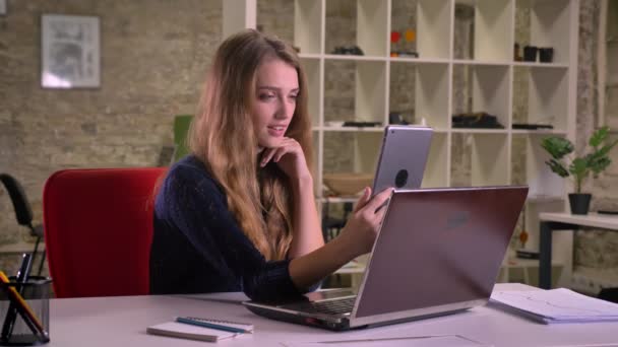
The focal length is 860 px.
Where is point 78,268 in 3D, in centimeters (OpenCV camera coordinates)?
(-58, 24, 219)

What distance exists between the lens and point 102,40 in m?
8.30

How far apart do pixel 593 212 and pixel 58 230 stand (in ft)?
12.9

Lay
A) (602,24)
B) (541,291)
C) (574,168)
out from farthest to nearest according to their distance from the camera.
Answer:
1. (602,24)
2. (574,168)
3. (541,291)

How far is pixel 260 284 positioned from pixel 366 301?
0.33m

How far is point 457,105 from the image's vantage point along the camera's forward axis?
7.98 meters

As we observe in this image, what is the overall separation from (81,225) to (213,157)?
0.41 metres

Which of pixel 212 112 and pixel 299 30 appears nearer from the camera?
pixel 212 112

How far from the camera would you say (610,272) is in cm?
572

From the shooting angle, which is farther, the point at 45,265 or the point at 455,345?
the point at 45,265

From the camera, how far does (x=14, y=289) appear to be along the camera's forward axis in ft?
4.63

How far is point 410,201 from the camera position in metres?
1.45

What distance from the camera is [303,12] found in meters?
5.15

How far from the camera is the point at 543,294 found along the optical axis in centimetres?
195

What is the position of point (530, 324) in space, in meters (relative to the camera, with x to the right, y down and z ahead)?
(0.43, 0.29, 1.68)

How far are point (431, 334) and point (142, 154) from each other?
718cm

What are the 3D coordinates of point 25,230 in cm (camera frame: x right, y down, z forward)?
(-269, 55, 821)

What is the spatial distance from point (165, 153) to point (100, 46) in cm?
121

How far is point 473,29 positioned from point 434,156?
287cm

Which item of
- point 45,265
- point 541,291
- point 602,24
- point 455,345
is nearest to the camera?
point 455,345

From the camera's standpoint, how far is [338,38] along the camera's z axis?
29.3ft

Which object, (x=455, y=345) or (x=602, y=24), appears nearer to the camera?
(x=455, y=345)

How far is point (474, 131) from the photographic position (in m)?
5.34
